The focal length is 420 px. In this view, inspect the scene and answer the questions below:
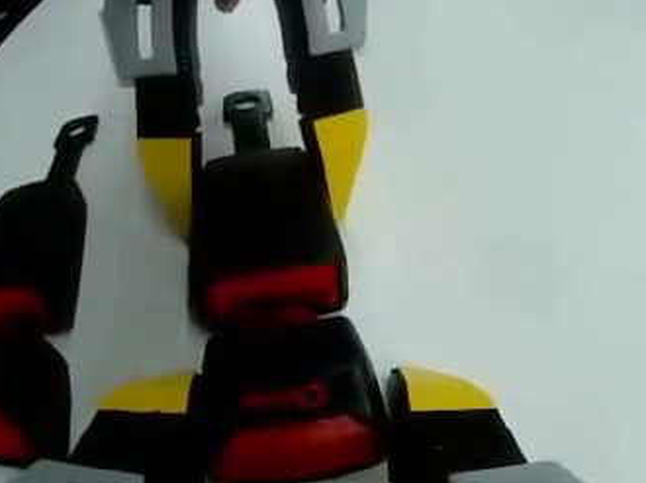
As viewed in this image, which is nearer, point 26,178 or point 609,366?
point 609,366

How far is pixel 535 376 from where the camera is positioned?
0.136m

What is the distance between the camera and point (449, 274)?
166 mm

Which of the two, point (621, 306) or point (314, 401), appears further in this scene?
point (621, 306)

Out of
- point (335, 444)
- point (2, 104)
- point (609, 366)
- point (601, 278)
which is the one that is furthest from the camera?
point (2, 104)

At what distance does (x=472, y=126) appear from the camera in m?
0.231

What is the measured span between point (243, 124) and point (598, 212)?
0.646 ft

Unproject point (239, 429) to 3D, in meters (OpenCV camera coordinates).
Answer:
(-0.021, 0.051, 0.102)

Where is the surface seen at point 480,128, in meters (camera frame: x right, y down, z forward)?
(0.096, -0.066, 0.230)

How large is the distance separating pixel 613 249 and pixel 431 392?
0.469 ft

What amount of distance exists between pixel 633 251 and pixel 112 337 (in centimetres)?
24.6

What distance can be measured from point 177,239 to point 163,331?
0.151 feet

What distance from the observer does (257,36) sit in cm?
31.3

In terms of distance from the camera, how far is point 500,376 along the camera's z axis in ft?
0.451

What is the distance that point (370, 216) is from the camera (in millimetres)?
186

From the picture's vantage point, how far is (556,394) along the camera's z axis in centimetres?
13.1

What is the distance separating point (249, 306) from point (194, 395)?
40 mm

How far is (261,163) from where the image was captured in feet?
0.539

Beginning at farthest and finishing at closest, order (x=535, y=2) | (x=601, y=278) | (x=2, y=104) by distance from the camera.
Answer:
1. (x=535, y=2)
2. (x=2, y=104)
3. (x=601, y=278)

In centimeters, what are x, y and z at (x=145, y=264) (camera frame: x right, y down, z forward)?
(-7.6, 1.1, 16.7)

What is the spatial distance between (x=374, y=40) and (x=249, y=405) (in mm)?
290

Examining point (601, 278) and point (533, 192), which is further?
point (533, 192)

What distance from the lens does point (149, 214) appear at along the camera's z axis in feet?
0.608
